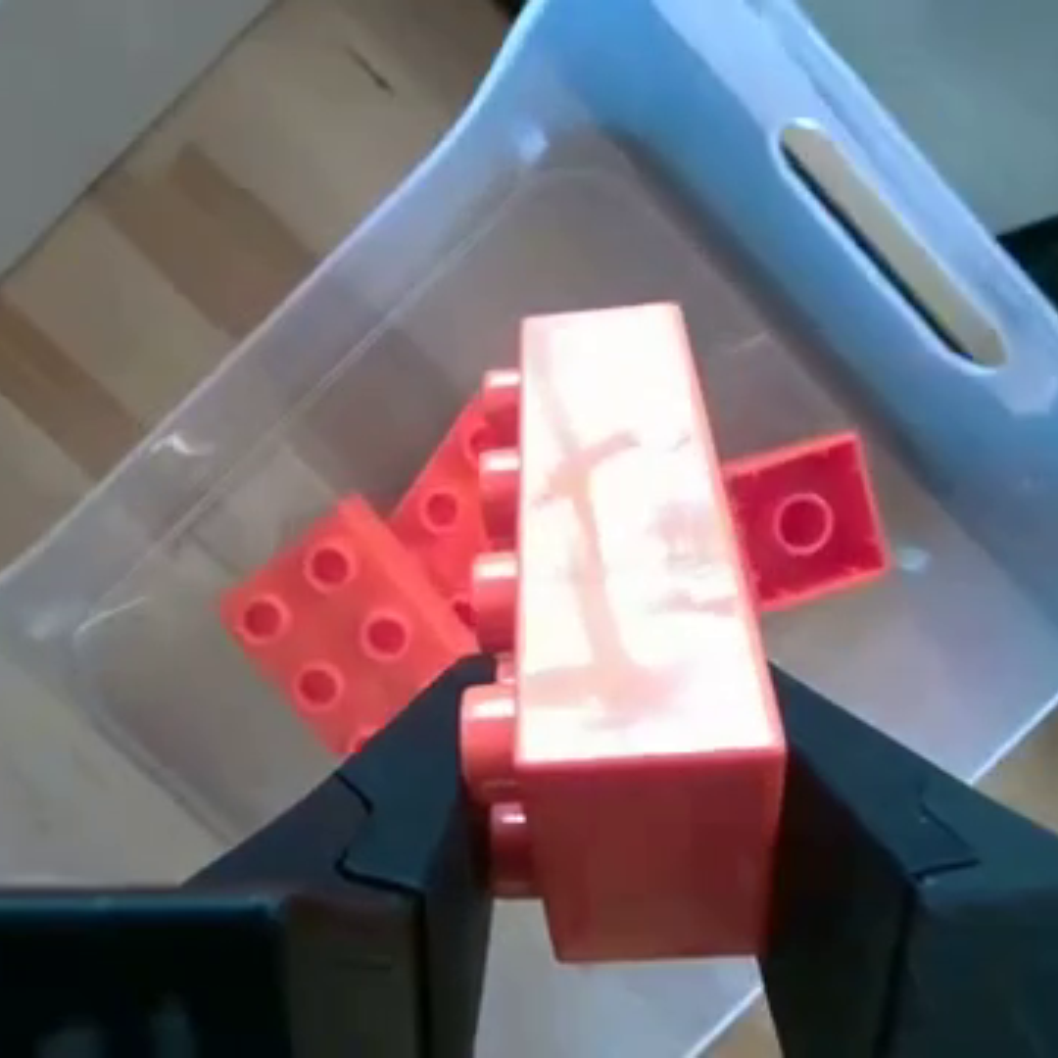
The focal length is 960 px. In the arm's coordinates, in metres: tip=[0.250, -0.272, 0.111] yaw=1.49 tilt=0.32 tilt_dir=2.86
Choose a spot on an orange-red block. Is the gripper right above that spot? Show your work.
Orange-red block: pixel (609, 589)
Spot straight below the gripper: (612, 694)
Offset right in the picture ≈ -0.004 m
Offset up in the picture ≈ 0.015 m
Picture right, in the arm's axes = (cos(yaw), sin(yaw)) = (cos(1.49), sin(1.49)) = (0.081, 0.997)
Picture up, in the arm's axes = (-sin(yaw), cos(yaw)) = (-0.997, 0.081)
Move = offset right · picture right + offset up · picture up = -0.004 · (0.081, 0.997) + 0.015 · (-0.997, 0.081) = (-0.015, -0.003) m
New position = tip + move = (0.250, -0.272) + (-0.015, -0.003) = (0.235, -0.275) m
Distance to move = √((-0.015)² + (-0.003)²) = 0.015 m
Lined up (within 0.02 m)? 0.015 < 0.02, so yes
